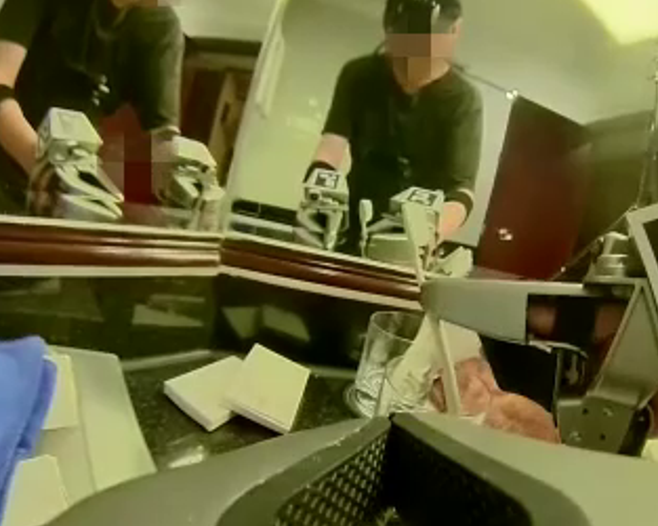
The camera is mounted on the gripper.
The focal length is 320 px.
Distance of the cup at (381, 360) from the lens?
Close to 0.279 metres.
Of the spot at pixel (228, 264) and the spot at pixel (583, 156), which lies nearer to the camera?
The spot at pixel (228, 264).
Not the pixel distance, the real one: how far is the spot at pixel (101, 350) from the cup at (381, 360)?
They're about 0.259 metres apart.
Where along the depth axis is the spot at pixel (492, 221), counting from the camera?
Close to 1.732 metres.
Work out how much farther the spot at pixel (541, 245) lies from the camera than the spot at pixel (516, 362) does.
The spot at pixel (541, 245) is 1.550 metres farther back.
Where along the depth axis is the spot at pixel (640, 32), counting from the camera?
Maybe 0.579 metres.
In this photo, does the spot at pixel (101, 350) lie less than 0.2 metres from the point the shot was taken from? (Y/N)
N
